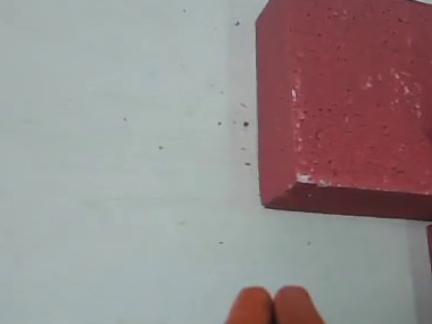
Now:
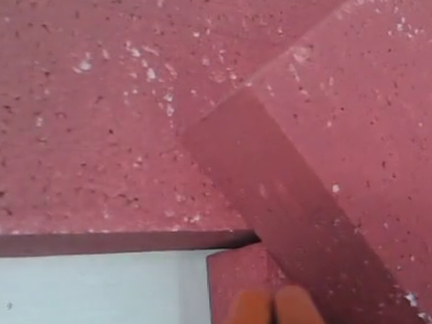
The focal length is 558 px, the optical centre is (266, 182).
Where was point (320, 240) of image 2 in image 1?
out of view
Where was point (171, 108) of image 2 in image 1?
[419, 112]
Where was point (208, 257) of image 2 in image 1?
[428, 227]
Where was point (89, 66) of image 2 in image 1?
[370, 85]
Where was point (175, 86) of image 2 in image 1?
[421, 98]
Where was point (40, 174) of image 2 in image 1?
[349, 151]
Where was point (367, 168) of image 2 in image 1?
out of view
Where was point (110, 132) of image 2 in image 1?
[385, 127]
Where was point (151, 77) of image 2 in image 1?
[406, 92]
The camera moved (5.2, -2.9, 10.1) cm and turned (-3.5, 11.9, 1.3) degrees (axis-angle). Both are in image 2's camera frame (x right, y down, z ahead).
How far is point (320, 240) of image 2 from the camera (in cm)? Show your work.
Match in image 1: out of view, so can't triangulate
Depth ~ 19.0 cm
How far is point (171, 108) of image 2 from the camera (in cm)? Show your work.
Match in image 1: (419, 112)
Lens distortion: small
With the camera's turn undone = (419, 112) rotated by (3.5, -11.9, -1.3) degrees = (298, 78)
Disparity in x = 298 - 171 = 127 px
Pixels from centre = 298 - 266 = 32 px
Depth = (focal length * move right - pixels from centre * move ahead) / disparity = (558 * 5.2 - 32 * 10.1) / 127 = (2901.6 - 323.2) / 127 = 2578.4 / 127 = 20.3 cm
